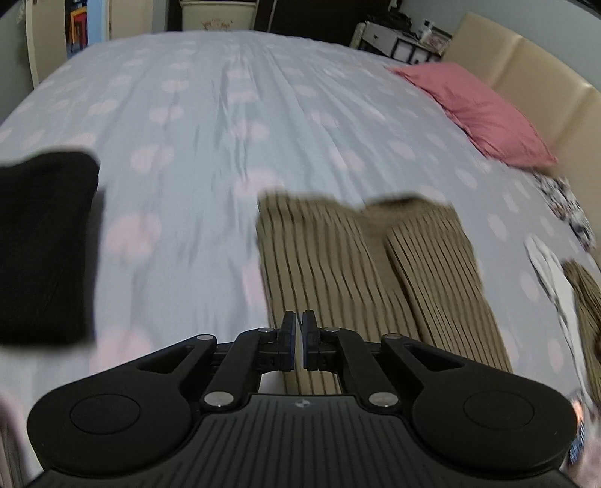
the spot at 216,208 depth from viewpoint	339 millimetres
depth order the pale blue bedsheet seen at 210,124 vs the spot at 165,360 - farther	the pale blue bedsheet seen at 210,124
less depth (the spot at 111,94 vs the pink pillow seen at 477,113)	the spot at 111,94
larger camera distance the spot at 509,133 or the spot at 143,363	the spot at 509,133
